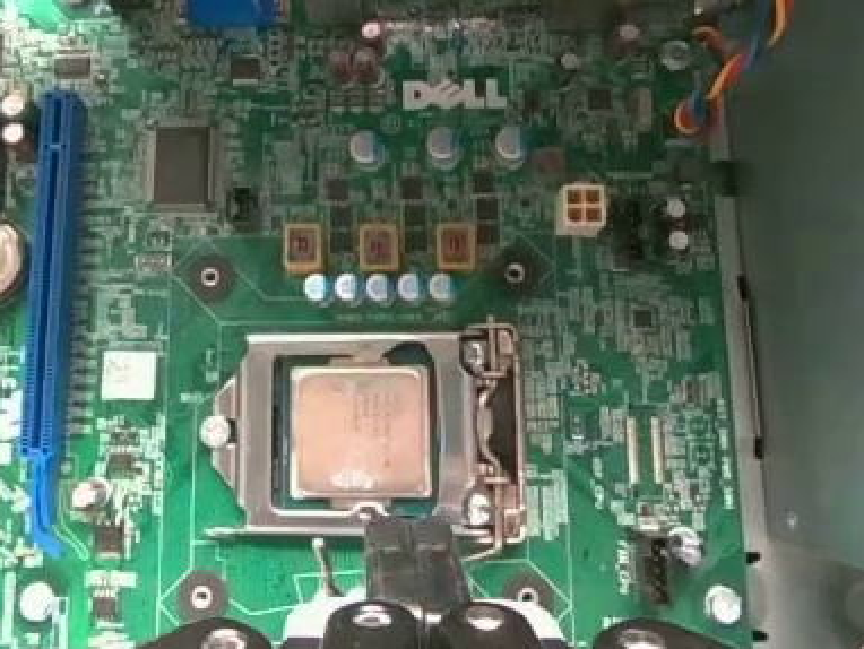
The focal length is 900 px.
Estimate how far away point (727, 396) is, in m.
0.200
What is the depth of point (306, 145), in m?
0.217
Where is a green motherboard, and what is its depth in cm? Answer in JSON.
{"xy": [265, 159], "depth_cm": 21.7}
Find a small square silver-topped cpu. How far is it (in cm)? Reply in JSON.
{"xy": [356, 414], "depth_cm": 19.8}
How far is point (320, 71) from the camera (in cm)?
22.1
